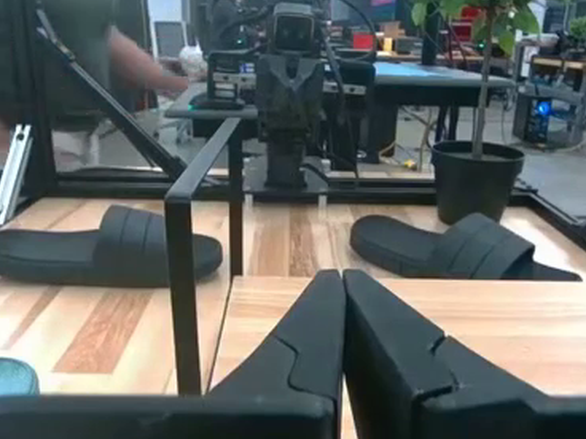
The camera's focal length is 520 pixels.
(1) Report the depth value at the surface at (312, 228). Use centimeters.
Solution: 66.6 cm
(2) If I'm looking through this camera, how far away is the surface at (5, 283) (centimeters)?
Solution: 51.1 cm
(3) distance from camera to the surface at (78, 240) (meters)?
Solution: 0.537 m
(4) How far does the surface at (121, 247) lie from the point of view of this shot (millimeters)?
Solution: 499 mm
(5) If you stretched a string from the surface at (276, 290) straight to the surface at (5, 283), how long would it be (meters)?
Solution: 0.286 m
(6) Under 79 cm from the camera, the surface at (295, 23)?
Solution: Yes
